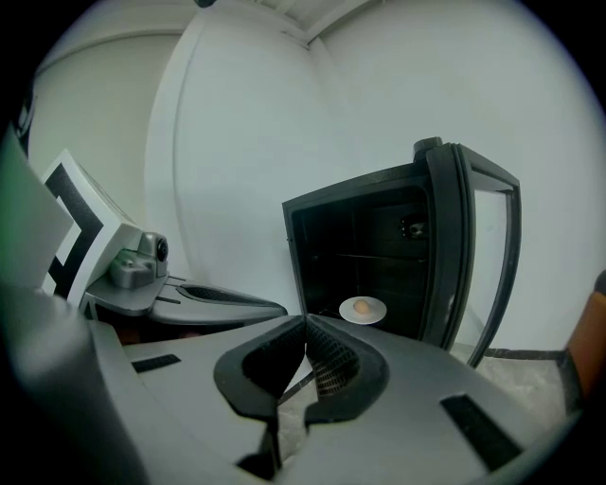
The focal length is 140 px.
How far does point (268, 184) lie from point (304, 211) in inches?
11.08

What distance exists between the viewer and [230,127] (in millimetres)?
452

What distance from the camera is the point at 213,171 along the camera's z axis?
0.438 meters

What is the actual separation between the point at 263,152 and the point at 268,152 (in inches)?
0.97

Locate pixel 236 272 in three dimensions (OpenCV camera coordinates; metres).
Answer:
(-0.261, 0.114, 0.508)

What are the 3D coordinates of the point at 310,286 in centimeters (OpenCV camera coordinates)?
(1.7, 14.4, 45.5)

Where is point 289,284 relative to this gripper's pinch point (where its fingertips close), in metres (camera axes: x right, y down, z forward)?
(-0.066, 0.145, 0.546)

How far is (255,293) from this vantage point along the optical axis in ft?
1.819

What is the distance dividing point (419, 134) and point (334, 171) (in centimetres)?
54.5

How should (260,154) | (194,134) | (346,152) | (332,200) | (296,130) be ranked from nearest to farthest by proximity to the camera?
(332,200) → (194,134) → (260,154) → (296,130) → (346,152)

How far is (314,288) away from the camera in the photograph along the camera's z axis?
18.38 inches

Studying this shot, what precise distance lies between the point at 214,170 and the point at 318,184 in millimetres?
508

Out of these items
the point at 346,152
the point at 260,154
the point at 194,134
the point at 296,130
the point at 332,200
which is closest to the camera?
the point at 332,200

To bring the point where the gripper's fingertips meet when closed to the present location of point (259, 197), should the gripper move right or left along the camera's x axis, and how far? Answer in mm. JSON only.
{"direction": "left", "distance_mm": 176}

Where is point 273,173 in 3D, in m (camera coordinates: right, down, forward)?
(-0.139, -0.301, 0.585)

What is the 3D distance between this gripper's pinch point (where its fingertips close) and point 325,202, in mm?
252

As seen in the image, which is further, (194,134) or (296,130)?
(296,130)

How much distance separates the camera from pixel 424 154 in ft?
0.438

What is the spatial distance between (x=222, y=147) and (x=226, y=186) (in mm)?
161

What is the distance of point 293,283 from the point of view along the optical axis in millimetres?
666

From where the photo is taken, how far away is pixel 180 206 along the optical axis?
376 mm

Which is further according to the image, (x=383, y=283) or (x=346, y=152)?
(x=346, y=152)

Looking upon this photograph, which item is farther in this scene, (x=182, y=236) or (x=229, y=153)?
(x=229, y=153)

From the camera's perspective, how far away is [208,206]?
1.443 ft

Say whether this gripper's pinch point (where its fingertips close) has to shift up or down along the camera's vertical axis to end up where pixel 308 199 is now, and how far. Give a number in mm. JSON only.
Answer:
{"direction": "up", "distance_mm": 159}

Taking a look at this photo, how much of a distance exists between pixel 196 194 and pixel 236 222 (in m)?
0.173

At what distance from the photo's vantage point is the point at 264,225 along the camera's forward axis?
1.883ft
